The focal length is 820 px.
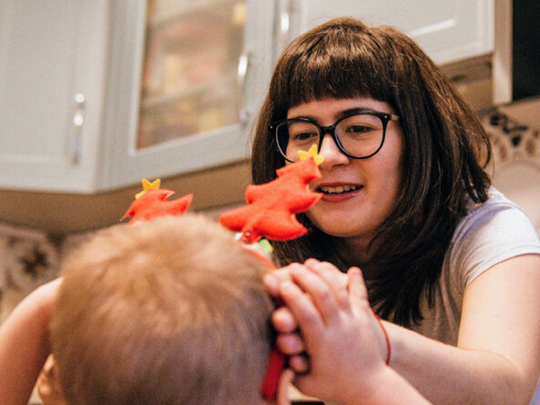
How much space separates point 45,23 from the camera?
2.63 metres

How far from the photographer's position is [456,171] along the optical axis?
102cm

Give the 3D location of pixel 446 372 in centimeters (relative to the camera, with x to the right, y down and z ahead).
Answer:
(15, 15, 70)

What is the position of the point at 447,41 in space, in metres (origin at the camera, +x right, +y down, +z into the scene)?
(0.40, -0.36, 1.86)

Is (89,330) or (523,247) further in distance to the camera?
(523,247)

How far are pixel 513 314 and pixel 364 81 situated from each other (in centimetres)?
35

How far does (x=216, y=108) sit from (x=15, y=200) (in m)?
0.74

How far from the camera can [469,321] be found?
84 cm

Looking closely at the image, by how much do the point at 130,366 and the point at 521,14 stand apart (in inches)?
57.5

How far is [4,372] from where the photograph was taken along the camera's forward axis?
2.42ft

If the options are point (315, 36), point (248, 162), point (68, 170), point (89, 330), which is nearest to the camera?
point (89, 330)

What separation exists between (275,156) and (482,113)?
3.90 feet

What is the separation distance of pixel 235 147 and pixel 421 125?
1.20 meters

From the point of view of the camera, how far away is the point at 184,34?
253 cm

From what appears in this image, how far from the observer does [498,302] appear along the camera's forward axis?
83cm

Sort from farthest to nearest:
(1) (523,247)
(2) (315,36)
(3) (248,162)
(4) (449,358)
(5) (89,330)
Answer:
1. (3) (248,162)
2. (2) (315,36)
3. (1) (523,247)
4. (4) (449,358)
5. (5) (89,330)

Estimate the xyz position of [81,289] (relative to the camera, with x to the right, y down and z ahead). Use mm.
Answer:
(-133, 62, 590)

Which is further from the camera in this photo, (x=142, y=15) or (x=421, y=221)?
(x=142, y=15)

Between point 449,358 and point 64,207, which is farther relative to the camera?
point 64,207

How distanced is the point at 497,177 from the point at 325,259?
1144 mm

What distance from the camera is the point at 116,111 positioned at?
2552 mm

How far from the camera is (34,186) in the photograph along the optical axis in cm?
249

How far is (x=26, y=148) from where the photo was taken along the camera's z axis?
99.2 inches
